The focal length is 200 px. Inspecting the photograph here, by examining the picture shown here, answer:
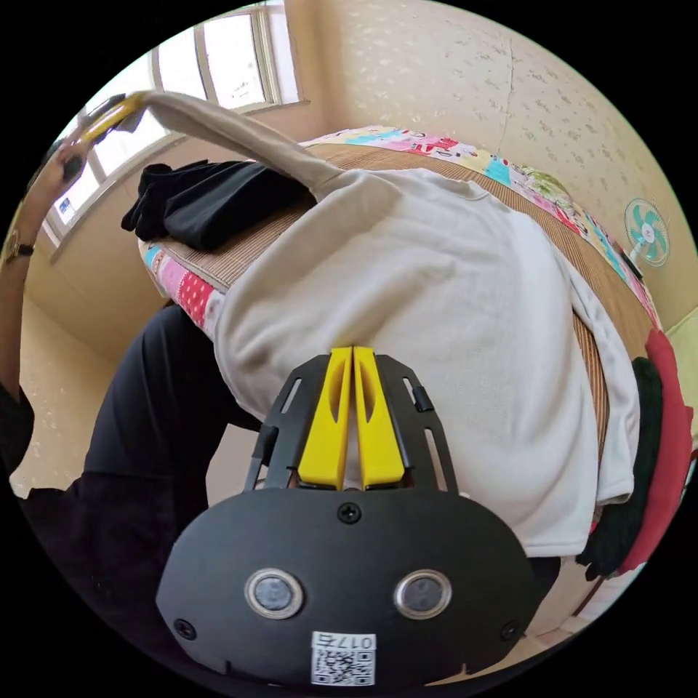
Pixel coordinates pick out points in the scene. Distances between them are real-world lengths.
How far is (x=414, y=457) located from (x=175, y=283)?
0.393 m

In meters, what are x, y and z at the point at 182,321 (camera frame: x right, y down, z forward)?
(-0.257, -0.055, 0.249)

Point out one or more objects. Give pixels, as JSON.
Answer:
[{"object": "small fan", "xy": [646, 231]}, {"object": "white long sleeve", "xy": [451, 313]}, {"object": "mat", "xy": [247, 247]}, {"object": "black garment", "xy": [196, 196]}]

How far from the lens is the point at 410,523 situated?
0.041 m

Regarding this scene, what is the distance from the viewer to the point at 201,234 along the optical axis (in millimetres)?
222

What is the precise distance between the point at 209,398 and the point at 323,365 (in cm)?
26.1

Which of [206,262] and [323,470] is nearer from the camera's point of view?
[323,470]

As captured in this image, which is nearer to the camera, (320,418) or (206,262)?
(320,418)

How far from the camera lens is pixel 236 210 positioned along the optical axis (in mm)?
240

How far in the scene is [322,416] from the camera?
0.256 feet

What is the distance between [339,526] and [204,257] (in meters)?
0.350

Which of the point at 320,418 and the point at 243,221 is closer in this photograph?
the point at 320,418

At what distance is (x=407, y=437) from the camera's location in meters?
0.070

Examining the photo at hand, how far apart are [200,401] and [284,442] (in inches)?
10.55

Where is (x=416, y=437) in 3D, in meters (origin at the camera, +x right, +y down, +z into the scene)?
(0.025, 0.030, 0.070)

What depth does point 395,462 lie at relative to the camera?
0.063 metres

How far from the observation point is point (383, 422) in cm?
7.6

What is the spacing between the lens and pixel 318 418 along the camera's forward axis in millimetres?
77
